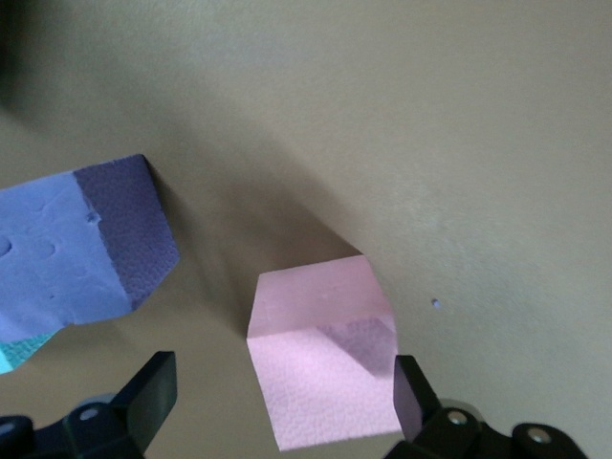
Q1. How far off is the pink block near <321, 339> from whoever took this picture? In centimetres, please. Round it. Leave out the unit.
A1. 15

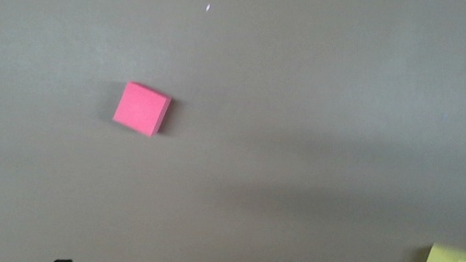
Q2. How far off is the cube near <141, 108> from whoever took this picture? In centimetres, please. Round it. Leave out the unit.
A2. 50

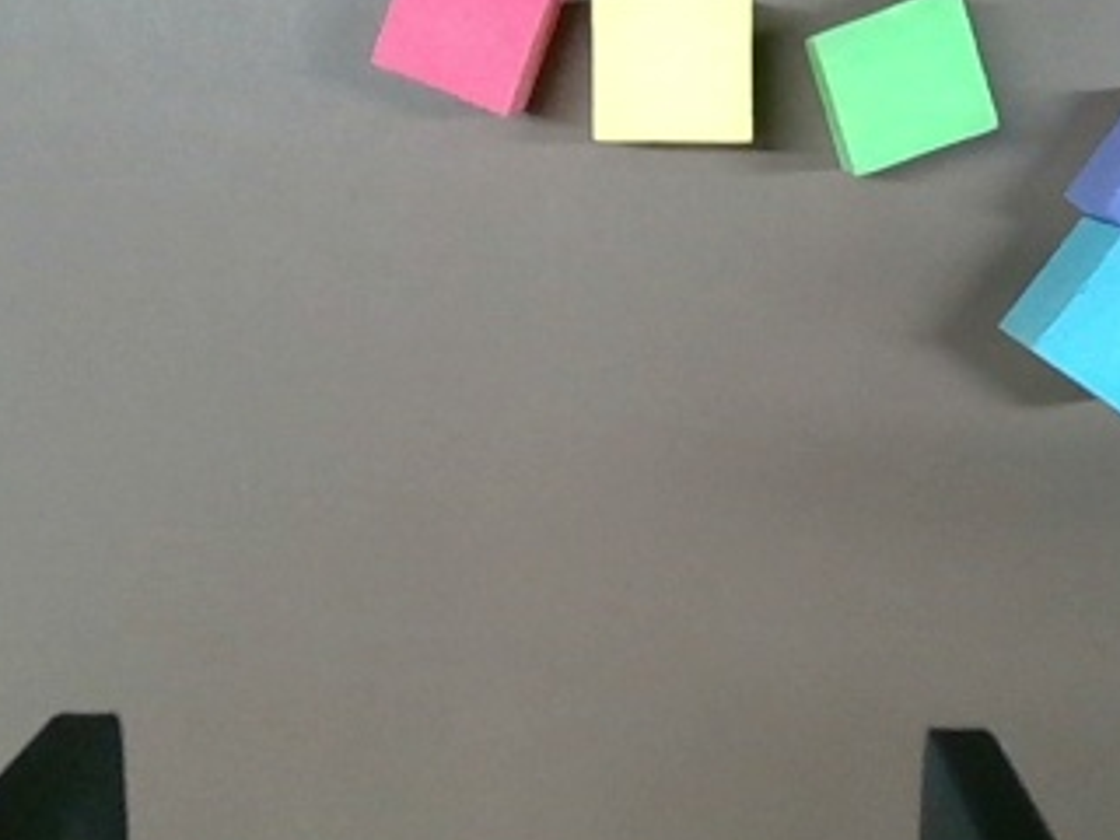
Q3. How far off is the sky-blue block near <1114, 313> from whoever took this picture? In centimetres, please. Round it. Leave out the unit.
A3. 55

